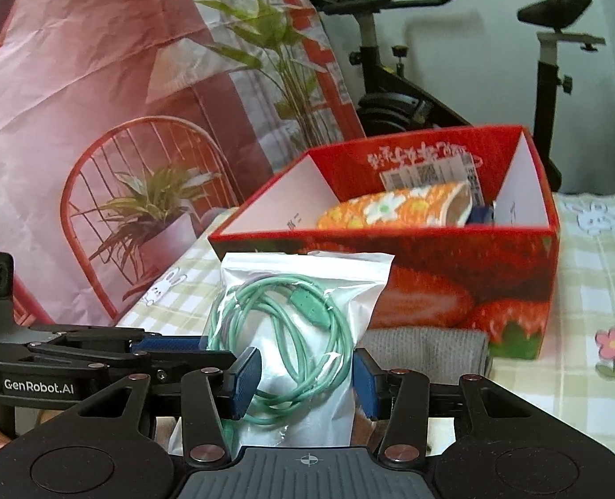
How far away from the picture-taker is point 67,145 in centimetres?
50.5

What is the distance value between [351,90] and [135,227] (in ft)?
2.933

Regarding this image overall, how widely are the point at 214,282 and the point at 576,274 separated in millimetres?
500

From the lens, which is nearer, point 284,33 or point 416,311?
point 416,311

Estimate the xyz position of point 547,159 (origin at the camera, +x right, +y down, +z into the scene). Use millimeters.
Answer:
(708, -286, 769)

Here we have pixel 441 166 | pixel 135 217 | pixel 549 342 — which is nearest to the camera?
pixel 549 342

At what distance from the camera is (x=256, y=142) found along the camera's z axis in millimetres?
820

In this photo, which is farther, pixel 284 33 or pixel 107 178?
pixel 284 33

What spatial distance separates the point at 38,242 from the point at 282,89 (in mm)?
709

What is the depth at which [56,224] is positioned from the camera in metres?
0.515

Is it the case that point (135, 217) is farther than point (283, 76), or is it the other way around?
point (283, 76)

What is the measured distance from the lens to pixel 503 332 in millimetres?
214

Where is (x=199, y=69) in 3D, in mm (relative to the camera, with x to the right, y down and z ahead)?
(-251, -431, 672)

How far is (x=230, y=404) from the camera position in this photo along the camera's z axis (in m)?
0.092

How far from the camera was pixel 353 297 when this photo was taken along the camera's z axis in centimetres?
16.1

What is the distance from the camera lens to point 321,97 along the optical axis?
931mm

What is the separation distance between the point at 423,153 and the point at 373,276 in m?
0.285

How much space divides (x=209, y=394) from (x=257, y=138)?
32.06 inches

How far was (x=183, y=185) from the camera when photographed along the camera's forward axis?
70.4 cm

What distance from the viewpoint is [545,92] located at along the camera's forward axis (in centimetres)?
65.1

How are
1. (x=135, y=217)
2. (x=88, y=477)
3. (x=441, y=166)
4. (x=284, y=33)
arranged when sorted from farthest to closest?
(x=284, y=33), (x=135, y=217), (x=441, y=166), (x=88, y=477)

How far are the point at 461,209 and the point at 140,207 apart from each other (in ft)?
1.994

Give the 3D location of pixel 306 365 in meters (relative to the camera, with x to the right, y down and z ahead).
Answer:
(0.000, 0.052, 0.142)
